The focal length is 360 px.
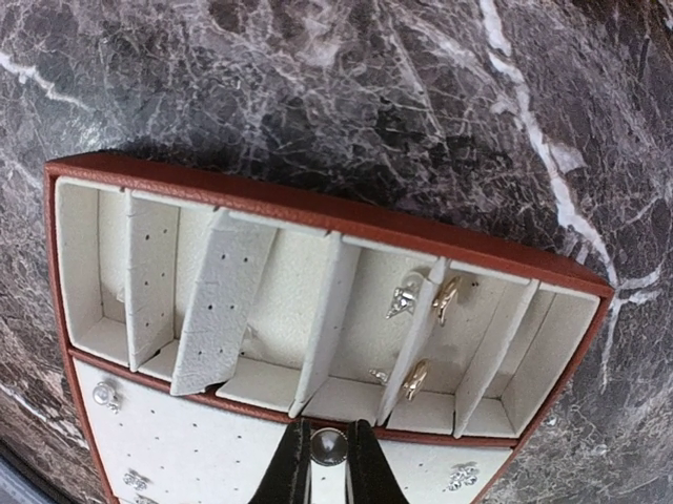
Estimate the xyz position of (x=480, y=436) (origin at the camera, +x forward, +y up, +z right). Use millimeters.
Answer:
(97, -58, 48)

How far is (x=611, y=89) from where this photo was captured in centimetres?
7.8

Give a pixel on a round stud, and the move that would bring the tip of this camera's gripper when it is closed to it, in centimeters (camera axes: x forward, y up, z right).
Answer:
(328,446), offset (-1.6, 0.5, 0.0)

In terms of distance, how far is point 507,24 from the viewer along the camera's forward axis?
7.6 centimetres

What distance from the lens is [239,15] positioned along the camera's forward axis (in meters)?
0.079

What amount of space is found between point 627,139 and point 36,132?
19.5cm

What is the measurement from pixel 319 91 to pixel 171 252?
0.060 metres

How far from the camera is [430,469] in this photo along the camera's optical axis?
100 mm

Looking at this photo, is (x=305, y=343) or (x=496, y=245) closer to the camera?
(x=496, y=245)

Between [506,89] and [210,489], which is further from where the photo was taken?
[210,489]

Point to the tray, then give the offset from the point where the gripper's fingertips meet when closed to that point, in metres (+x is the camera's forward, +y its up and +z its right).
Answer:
[315,219], offset (-0.019, 0.059, -0.003)

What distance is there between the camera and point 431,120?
87 mm

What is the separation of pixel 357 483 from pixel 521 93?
10.3 centimetres

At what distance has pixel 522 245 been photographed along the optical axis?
3.71 inches

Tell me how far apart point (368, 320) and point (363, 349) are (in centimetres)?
1.0

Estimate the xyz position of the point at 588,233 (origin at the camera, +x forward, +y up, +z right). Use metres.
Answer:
(0.094, 0.006, 0.084)

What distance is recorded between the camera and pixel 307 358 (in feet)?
0.283

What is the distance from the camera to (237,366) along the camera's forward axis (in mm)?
105

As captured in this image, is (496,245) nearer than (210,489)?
Yes
